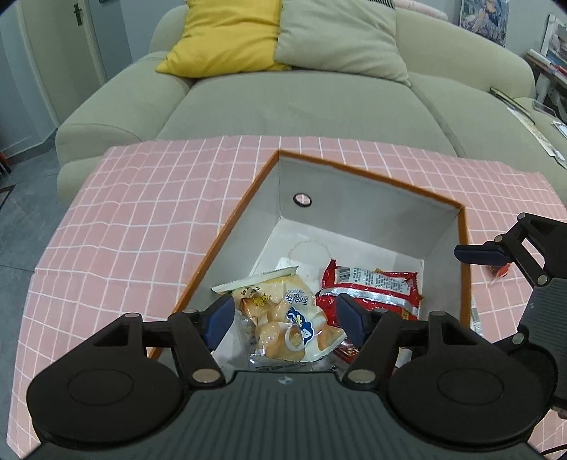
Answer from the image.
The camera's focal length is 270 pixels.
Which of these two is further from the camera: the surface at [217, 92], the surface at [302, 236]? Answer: The surface at [217, 92] is farther.
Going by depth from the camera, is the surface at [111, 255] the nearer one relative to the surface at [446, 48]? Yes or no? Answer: Yes.
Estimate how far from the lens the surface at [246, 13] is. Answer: The surface at [246, 13] sits about 64.6 cm away.
